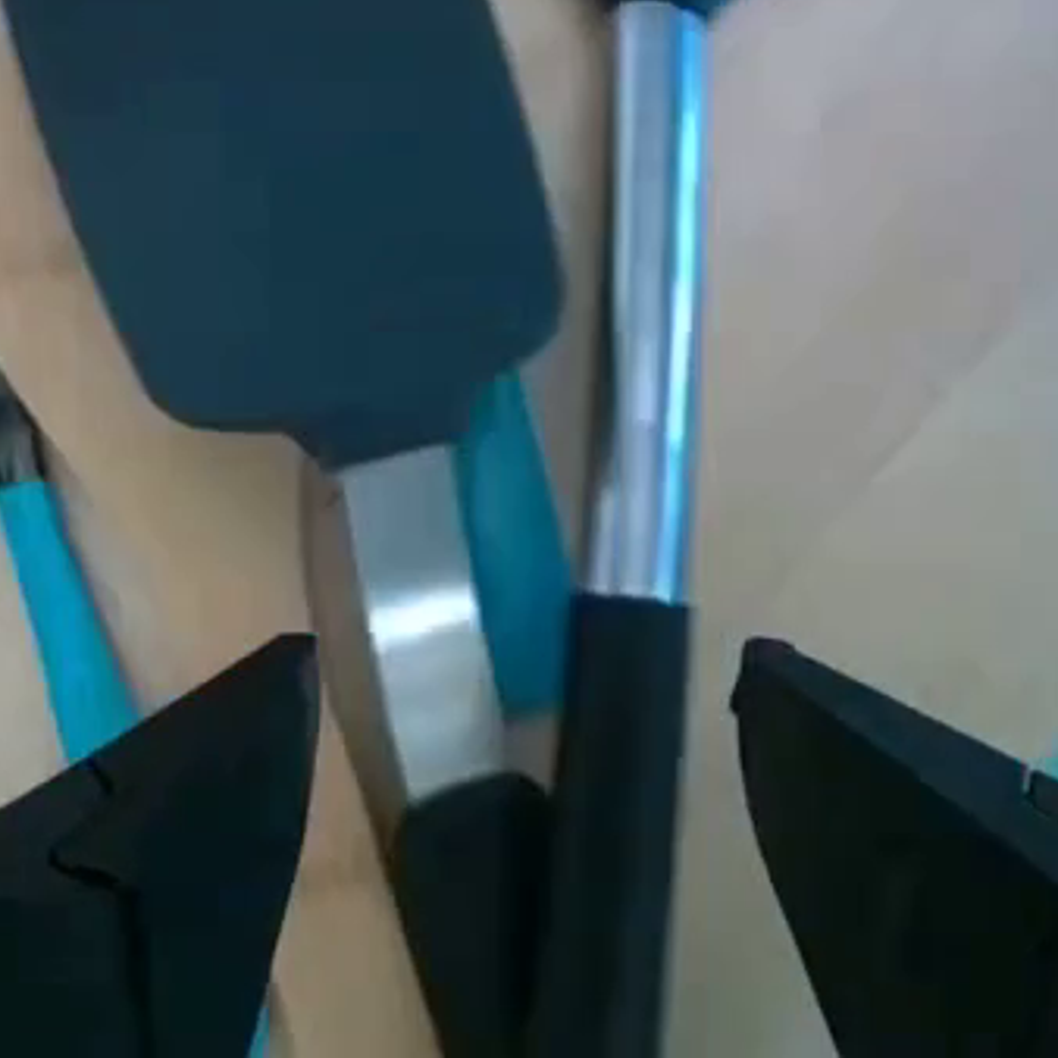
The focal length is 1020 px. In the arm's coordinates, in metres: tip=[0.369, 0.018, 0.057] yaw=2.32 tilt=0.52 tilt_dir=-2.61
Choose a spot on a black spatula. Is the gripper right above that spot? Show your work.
Black spatula: at (295, 183)
Spot straight below the gripper: (459, 676)
Error right in the image ≈ -0.026 m
Error up in the image ≈ 0.073 m
Image right, in the arm's axes = (cos(yaw), sin(yaw)) = (cos(2.32), sin(2.32)) = (-0.681, 0.732)
Image up, in the arm's axes = (-sin(yaw), cos(yaw)) = (-0.732, -0.681)
Move = error right · image right + error up · image up = -0.026 · (-0.681, 0.732) + 0.073 · (-0.732, -0.681) = (-0.036, -0.069) m
Goal = tip + move = (0.369, 0.018) + (-0.036, -0.069) = (0.333, -0.051) m
Distance to move = √((-0.036)² + (-0.069)²) = 0.078 m
Lined up (within 0.02 m)? 0.078 ≥ 0.02, so no
